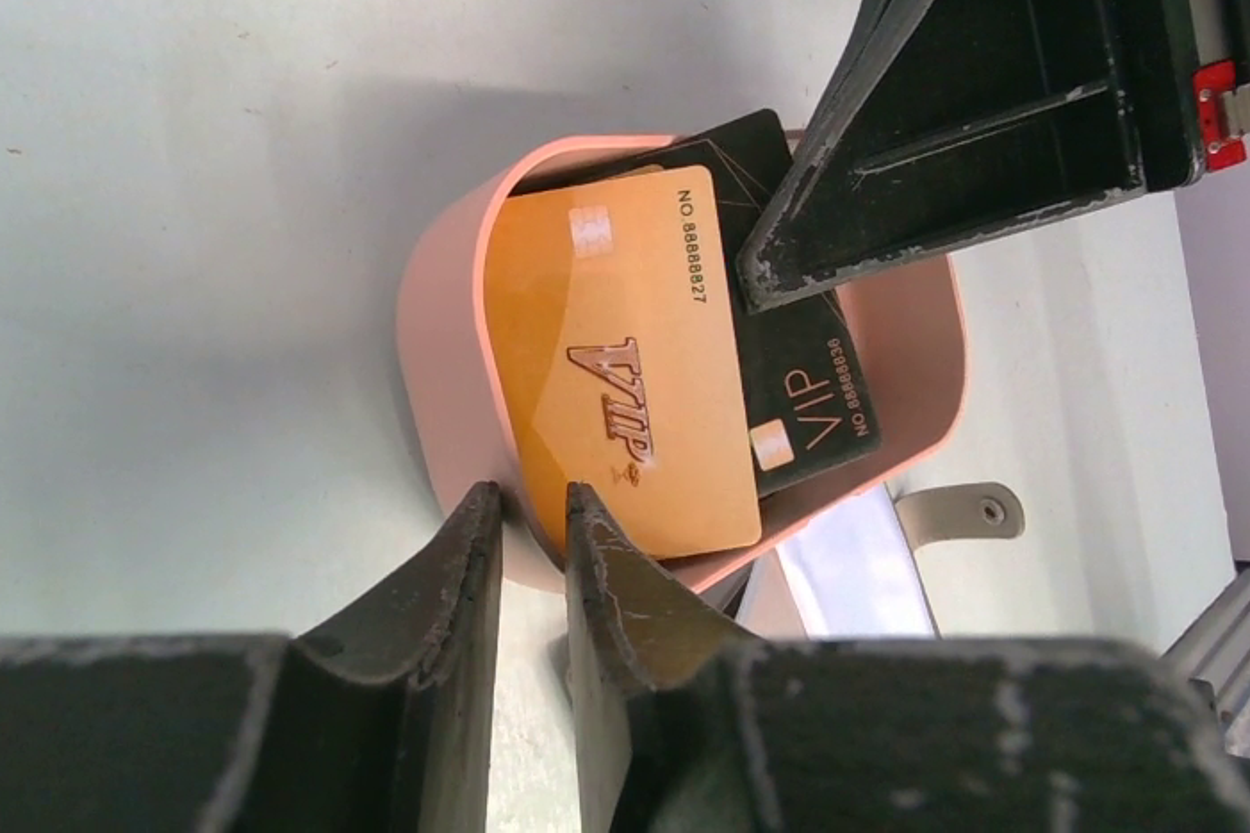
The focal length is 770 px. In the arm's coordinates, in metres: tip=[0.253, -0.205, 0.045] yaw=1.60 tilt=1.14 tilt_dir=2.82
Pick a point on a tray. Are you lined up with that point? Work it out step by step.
Tray: at (437, 316)
Going straight down, the gripper lands at: (532, 498)
Offset right in the picture: about -0.017 m
Offset up in the picture: about 0.036 m
Picture right, in the arm's axes = (cos(yaw), sin(yaw)) = (cos(1.60), sin(1.60)) = (-0.029, 1.000)
Picture up, in the arm's axes = (-sin(yaw), cos(yaw)) = (-1.000, -0.029)
Move = offset right * picture right + offset up * picture up = -0.017 * (-0.029, 1.000) + 0.036 * (-1.000, -0.029) = (-0.036, -0.018) m
Goal = tip + move = (0.253, -0.205) + (-0.036, -0.018) = (0.217, -0.223) m
Distance to move = sqrt((-0.036)^2 + (-0.018)^2) = 0.040 m
Lined up (within 0.02 m)? 0.040 >= 0.02, so no
